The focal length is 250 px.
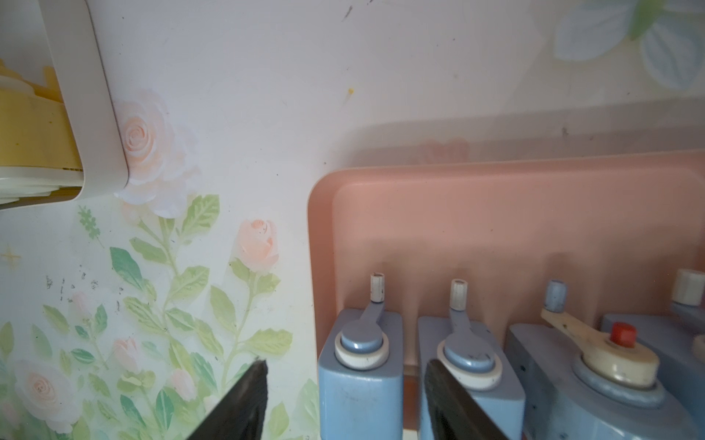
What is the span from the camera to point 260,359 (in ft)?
0.837

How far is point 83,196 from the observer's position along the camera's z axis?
0.688ft

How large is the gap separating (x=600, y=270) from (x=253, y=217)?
276 millimetres

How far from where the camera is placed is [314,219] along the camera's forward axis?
0.606ft

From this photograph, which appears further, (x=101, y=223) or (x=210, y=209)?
(x=101, y=223)

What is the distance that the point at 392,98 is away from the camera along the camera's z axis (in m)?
0.188

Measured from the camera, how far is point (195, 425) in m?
0.290

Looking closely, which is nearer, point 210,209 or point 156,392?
point 210,209

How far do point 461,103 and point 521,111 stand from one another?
0.134ft

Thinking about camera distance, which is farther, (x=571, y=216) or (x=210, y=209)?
(x=210, y=209)

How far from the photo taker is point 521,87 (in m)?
0.171

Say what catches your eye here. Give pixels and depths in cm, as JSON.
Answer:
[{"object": "end blue sharpener", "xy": [358, 377], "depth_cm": 14.6}]

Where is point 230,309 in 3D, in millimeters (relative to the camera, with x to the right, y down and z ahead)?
(-117, 76, 252)

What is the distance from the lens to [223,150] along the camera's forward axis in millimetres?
223

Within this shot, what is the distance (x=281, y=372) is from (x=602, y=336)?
25.2cm

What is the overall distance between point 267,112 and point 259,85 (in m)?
0.021

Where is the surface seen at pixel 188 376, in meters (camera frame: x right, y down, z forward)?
(-0.178, 0.154, 0.279)

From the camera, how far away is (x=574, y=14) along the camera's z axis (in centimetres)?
15.8
